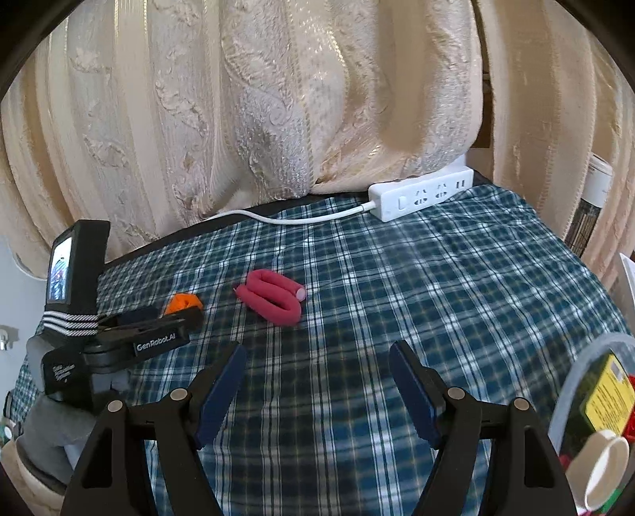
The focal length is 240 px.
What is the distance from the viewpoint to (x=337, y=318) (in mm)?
213

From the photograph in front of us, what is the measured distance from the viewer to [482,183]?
0.334 metres

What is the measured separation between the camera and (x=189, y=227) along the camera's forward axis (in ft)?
1.352

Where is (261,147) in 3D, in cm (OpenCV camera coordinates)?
(-7.4, -17.0, 27.6)

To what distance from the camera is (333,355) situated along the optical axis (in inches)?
7.36

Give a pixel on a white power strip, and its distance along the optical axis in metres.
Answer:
[421, 195], 0.296 metres

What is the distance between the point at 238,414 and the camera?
0.162 metres

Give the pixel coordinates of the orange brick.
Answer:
(183, 304)

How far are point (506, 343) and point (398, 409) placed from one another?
106mm

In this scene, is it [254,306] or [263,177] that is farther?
[263,177]

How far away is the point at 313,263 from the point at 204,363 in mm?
156

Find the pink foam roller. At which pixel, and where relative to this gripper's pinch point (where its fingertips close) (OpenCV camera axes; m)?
(274, 298), offset (-0.042, -0.019, 0.094)

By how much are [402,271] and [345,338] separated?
93 millimetres

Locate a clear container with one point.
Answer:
(595, 417)

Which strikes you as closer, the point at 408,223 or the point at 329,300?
the point at 329,300

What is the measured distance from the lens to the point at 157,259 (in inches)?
14.28

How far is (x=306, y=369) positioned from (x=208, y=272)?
195mm

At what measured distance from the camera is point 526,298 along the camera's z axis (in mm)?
175

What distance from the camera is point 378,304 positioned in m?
0.215

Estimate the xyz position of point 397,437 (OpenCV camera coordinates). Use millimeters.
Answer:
(51, 104, 131)
